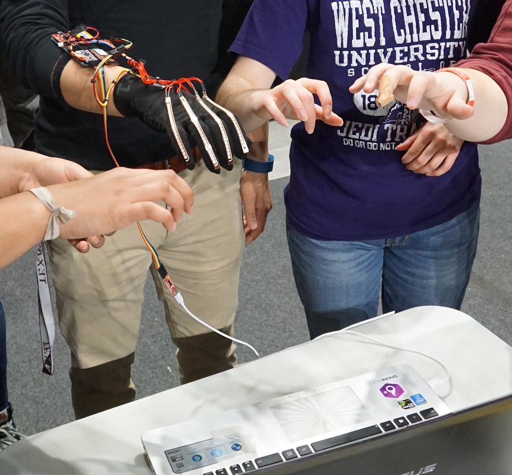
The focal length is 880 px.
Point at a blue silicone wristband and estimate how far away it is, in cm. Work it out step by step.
Location: (259, 165)
Endpoints: (243, 166), (273, 164)
Apparent span = sqrt((273 - 243)^2 + (166 - 164)^2) = 30 px
Physical span: about 5.5 cm
Depth = focal length * physical span / apparent span = 880 * 5.5 / 30 = 161.3 cm
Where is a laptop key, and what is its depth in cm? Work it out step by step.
Location: (346, 438)
Endpoints: (312, 447), (380, 428)
Apparent span = sqrt((380 - 312)^2 + (447 - 428)^2) = 71 px
Physical span: about 8.6 cm
Depth = focal length * physical span / apparent span = 880 * 8.6 / 71 = 106.6 cm
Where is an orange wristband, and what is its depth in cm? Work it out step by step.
Location: (465, 80)
Endpoints: (450, 67), (474, 105)
Apparent span = sqrt((474 - 450)^2 + (105 - 67)^2) = 45 px
Physical span: about 6.2 cm
Depth = focal length * physical span / apparent span = 880 * 6.2 / 45 = 121.2 cm
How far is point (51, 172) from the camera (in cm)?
121.1
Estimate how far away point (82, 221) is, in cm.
108.5
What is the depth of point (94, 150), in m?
1.44
